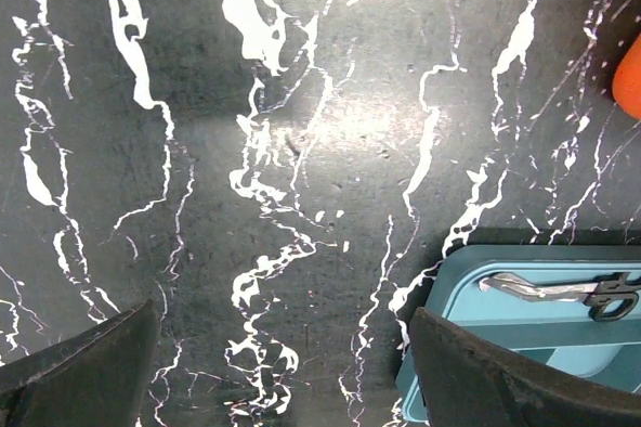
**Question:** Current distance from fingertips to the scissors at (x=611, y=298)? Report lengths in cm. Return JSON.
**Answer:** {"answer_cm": 29.6}

